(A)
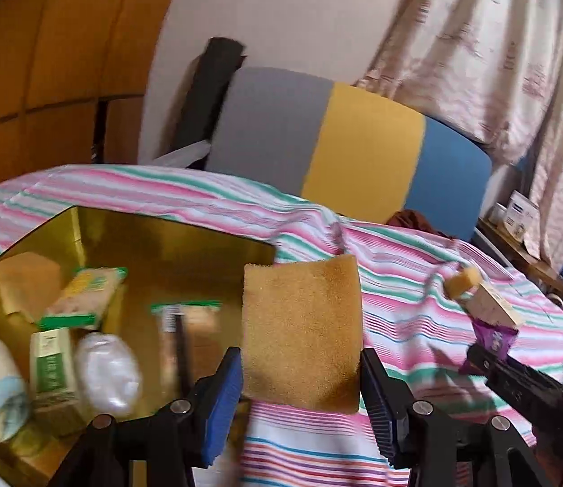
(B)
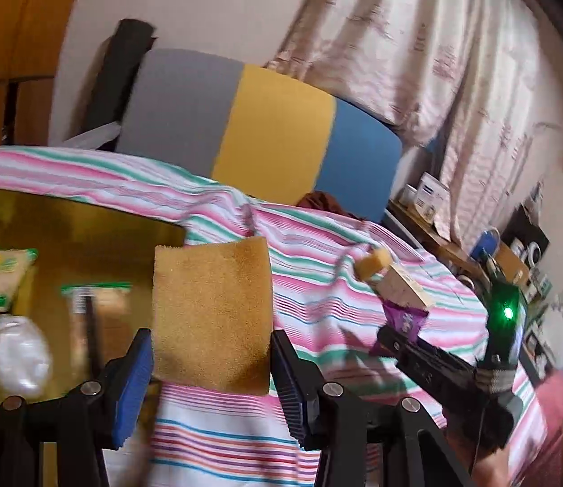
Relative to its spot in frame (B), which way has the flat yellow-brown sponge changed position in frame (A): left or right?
right
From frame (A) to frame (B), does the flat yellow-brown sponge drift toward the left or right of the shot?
left
